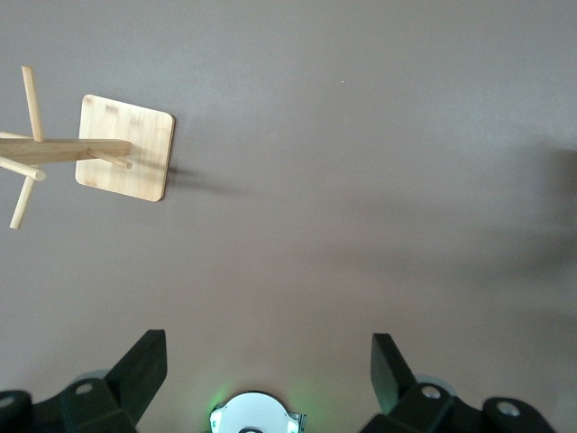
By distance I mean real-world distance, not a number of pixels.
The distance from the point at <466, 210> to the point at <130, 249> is 25.1 inches.
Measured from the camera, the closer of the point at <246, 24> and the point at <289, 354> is the point at <246, 24>.
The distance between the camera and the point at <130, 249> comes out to 26.4 inches.
